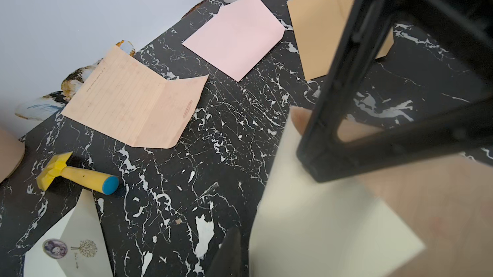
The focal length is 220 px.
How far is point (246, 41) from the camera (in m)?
0.422
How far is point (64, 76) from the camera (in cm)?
52.1
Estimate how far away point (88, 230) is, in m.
0.283
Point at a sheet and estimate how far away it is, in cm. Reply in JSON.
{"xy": [139, 107], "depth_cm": 39.3}
